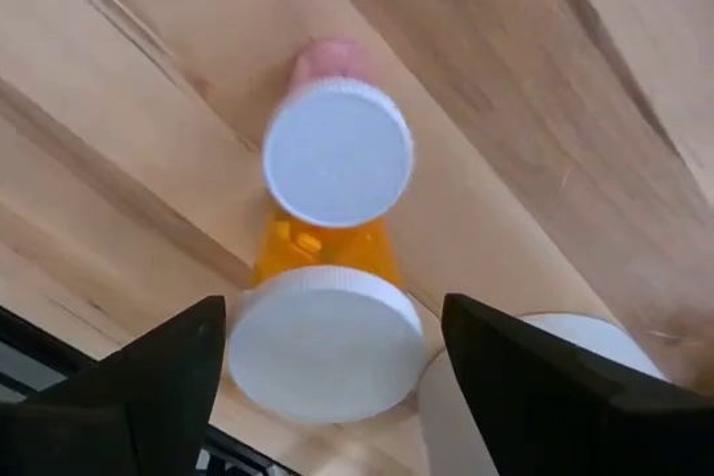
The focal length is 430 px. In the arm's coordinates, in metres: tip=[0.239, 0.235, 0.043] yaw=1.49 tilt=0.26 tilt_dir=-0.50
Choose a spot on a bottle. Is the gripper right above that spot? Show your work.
Bottle: at (327, 344)
Going straight down, the gripper lands at: (342, 309)
Offset right in the image ≈ -0.004 m
Offset up in the image ≈ 0.007 m, after correcting for the viewing angle (in raw pixels, the point is below the landing spot)
Image right, in the arm's axes = (cos(yaw), sin(yaw)) = (cos(1.49), sin(1.49)) = (0.081, 0.997)
Image up, in the arm's axes = (-sin(yaw), cos(yaw)) = (-0.997, 0.081)
Move = offset right × image right + offset up × image up = -0.004 × (0.081, 0.997) + 0.007 × (-0.997, 0.081) = (-0.007, -0.003) m
Target = tip + move = (0.239, 0.235) + (-0.007, -0.003) = (0.232, 0.232) m
Distance to move = √((-0.007)² + (-0.003)²) = 0.008 m
Lined up (within 0.02 m)? 0.008 < 0.02, so yes
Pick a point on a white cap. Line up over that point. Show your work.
White cap: at (339, 147)
Going straight down, the gripper lands at: (342, 309)
Offset right in the image ≈ -0.003 m
Offset up in the image ≈ 0.049 m
Image right, in the arm's axes = (cos(yaw), sin(yaw)) = (cos(1.49), sin(1.49)) = (0.081, 0.997)
Image up, in the arm's axes = (-sin(yaw), cos(yaw)) = (-0.997, 0.081)
Move = offset right × image right + offset up × image up = -0.003 × (0.081, 0.997) + 0.049 × (-0.997, 0.081) = (-0.049, 0.001) m
Target = tip + move = (0.239, 0.235) + (-0.049, 0.001) = (0.190, 0.236) m
Distance to move = √((-0.049)² + 0.001²) = 0.049 m
Lined up to begin with (within 0.02 m)? 0.049 ≥ 0.02, so no
